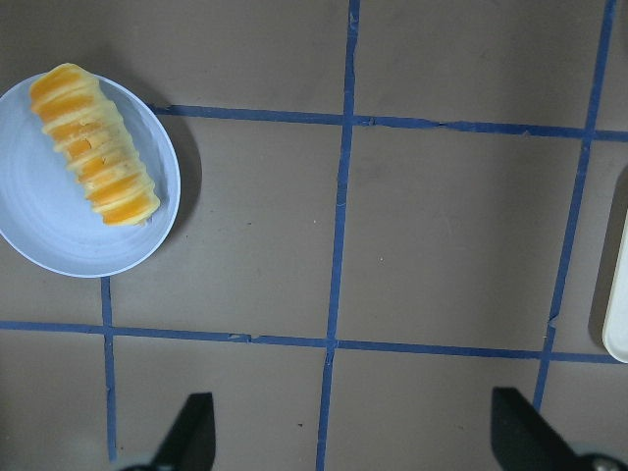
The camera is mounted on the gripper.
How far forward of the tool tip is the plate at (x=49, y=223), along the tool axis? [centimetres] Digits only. 31.6
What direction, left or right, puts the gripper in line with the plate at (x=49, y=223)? left
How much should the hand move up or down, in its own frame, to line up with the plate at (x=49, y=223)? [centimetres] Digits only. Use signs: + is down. -4.2
